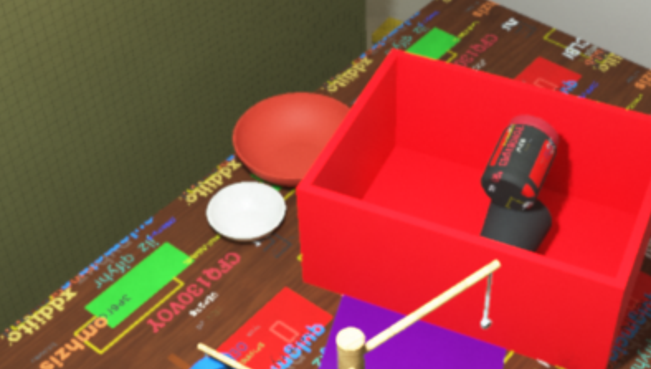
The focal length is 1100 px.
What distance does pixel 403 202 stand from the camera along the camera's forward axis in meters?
1.539

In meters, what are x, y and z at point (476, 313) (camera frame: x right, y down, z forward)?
(0.184, 0.157, 1.335)

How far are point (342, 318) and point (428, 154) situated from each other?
32.4 centimetres

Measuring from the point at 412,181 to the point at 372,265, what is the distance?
24.2cm

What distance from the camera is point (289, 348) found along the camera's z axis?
1370 millimetres

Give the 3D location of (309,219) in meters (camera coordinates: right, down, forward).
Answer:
(-0.019, 0.043, 1.355)

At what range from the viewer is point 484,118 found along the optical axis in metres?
1.513

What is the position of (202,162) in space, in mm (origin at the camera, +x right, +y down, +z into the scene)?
(-215, -38, 1948)

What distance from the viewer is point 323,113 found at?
5.387 feet

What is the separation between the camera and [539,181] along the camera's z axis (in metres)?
1.366

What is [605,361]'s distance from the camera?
4.233 ft

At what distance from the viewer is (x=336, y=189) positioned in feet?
4.682

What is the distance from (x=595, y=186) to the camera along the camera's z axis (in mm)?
1505

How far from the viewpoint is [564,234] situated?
148.6 centimetres
